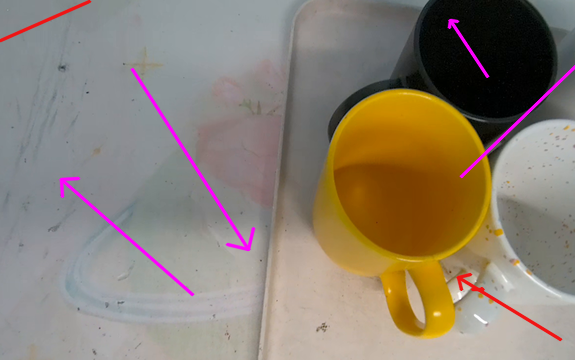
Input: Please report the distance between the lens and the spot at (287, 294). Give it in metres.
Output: 0.231m
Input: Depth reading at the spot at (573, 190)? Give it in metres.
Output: 0.191m
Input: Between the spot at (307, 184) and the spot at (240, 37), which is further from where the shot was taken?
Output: the spot at (240, 37)
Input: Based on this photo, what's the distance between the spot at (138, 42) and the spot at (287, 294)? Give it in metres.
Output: 0.230m
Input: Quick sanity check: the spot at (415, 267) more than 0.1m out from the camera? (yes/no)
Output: yes
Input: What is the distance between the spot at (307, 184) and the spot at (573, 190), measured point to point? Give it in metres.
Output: 0.177m
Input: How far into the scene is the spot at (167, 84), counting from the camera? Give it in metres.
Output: 0.292m
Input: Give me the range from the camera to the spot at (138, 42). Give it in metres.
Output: 0.305m
